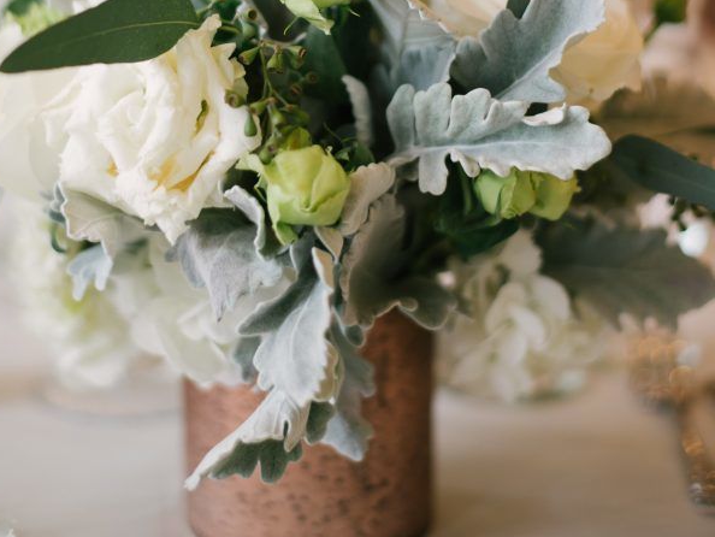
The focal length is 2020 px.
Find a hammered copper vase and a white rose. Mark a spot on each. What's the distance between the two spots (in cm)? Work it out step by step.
Hammered copper vase: pixel (324, 477), depth ≈ 81.9 cm
White rose: pixel (153, 131), depth ≈ 72.7 cm
Offset in the image plane ≈ 15.8 cm
Depth offset = 81.9 - 72.7 = 9.2 cm
Total distance = sqrt(offset in the image plane^2 + depth offset^2) = sqrt(15.8^2 + 9.2^2) = 18.3 cm
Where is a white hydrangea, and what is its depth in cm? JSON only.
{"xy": [64, 317], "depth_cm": 86.9}
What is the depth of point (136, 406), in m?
0.974
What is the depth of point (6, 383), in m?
0.997
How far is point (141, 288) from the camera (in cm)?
81.3
